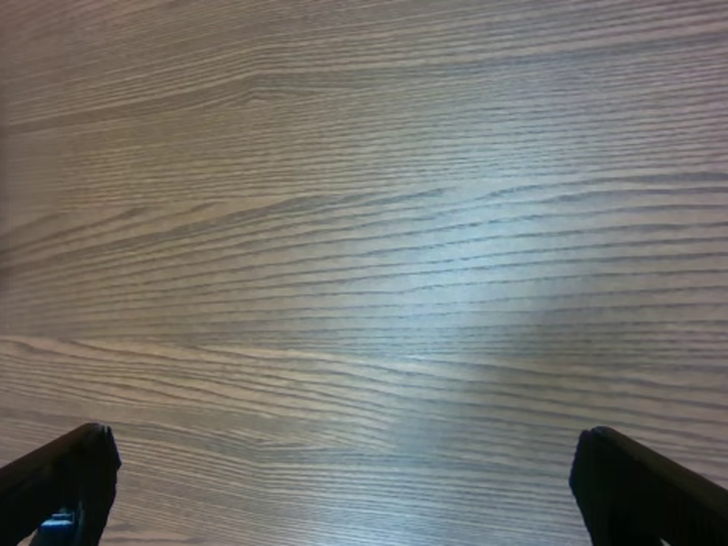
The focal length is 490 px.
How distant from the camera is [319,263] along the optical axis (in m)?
0.38

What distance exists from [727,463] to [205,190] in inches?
16.17

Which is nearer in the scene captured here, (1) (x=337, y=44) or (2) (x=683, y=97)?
(2) (x=683, y=97)

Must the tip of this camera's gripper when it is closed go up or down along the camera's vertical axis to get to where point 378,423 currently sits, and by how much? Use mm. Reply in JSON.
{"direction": "down", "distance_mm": 77}

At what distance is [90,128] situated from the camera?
44.5cm

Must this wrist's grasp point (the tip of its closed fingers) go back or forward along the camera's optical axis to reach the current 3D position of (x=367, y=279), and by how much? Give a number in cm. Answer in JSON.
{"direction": "forward", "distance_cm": 27.3}

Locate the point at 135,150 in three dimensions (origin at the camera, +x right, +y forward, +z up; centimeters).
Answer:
(-20.4, 42.9, 10.9)

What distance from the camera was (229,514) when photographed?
0.40 m

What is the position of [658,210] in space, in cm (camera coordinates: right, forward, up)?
(18.4, 31.3, 3.9)

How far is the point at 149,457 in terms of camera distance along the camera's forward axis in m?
0.42

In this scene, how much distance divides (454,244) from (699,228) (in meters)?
0.15

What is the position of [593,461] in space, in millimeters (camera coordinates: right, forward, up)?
(42, 90, -34)

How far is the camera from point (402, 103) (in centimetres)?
36.0

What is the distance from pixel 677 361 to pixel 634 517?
0.28 meters

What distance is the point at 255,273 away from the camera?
15.53 inches

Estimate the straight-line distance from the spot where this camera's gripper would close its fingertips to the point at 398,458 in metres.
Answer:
0.29

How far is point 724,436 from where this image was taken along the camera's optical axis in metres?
0.30

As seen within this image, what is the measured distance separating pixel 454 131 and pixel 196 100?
220 mm

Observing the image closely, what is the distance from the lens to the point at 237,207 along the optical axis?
15.72 inches

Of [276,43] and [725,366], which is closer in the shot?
[725,366]

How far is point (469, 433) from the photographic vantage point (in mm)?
346

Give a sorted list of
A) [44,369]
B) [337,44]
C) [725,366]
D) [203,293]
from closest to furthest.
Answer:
1. [725,366]
2. [337,44]
3. [203,293]
4. [44,369]

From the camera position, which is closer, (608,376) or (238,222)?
(608,376)

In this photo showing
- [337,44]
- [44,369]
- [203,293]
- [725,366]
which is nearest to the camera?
[725,366]

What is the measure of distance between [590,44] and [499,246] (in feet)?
0.47

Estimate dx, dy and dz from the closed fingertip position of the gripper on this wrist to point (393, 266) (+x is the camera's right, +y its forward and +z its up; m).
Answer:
(0.025, 0.267, 0.039)

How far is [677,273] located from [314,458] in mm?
281
